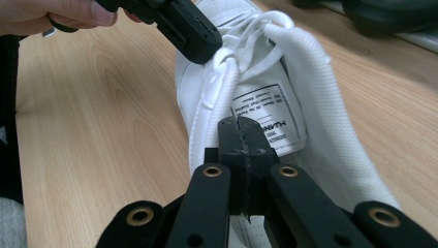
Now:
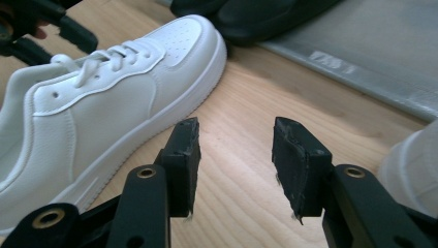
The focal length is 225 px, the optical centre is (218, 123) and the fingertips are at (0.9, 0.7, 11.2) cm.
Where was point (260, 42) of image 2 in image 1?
[407, 34]
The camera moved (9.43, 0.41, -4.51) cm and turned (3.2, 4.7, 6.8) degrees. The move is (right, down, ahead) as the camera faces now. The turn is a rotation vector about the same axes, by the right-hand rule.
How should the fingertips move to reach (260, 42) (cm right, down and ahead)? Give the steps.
Match in image 1: (407, 34)
Lens distortion: small
Without the rotation = (407, 34) rotated by (-3.2, -4.7, -6.8) degrees = (364, 34)
Disparity in x = 364 - 260 = 104 px
Pixels from centre = 364 - 218 = 146 px
Depth = (focal length × move right - pixels from centre × move ahead) / disparity = (225 × 9.43 - 146 × (-4.51)) / 104 = (2121.75 - (-658.46)) / 104 = 2780.21 / 104 = 26.7 cm
Right of the camera = (x - centre x) × depth / focal length = (260 - 218) × 26.7 / 225 = 5.0 cm
Down from the camera = (y - centre y) × depth / focal length = (42 - 123) × 26.7 / 225 = -9.6 cm
Offset = (right, down, depth) - fingertips = (5.0, -9.6, 26.7) - (0.9, 0.7, 11.2) = (4.1, -10.3, 15.5) cm
Between the fingers? no
